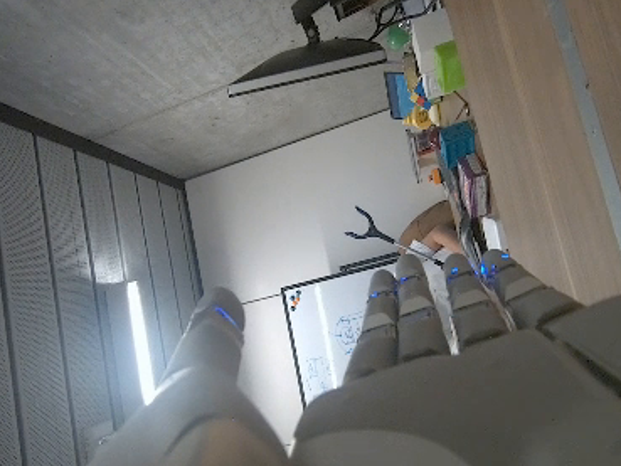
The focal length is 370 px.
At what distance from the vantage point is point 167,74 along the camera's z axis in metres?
1.69

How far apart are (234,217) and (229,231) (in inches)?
3.64

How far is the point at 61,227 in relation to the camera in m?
1.71

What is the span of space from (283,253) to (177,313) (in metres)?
0.74

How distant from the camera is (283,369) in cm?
235.3

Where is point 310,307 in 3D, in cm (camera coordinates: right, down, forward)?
(0.2, 39.2, 208.8)

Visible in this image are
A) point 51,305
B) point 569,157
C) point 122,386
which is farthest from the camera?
point 122,386

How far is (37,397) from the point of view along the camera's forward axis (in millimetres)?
1404

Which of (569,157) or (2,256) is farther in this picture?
(2,256)

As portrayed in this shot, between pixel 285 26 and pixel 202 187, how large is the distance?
1.39 meters

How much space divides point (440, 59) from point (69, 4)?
49.89 inches

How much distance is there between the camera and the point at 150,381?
176.3 cm

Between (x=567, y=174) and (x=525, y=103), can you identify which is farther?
(x=525, y=103)

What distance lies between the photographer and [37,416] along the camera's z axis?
138.4 cm

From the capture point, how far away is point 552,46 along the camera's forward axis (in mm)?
266

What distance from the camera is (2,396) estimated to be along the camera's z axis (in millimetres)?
1300

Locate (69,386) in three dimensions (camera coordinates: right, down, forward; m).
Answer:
(-0.999, 0.589, 1.531)

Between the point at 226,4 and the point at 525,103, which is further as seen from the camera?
the point at 226,4

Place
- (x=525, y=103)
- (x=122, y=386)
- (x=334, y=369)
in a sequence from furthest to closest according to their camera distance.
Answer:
(x=334, y=369), (x=122, y=386), (x=525, y=103)

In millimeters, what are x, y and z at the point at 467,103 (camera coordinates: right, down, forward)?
(304, -228, 737)

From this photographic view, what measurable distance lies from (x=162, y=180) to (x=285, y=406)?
61.65 inches

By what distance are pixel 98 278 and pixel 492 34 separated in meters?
1.91

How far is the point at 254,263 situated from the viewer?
2.52 m
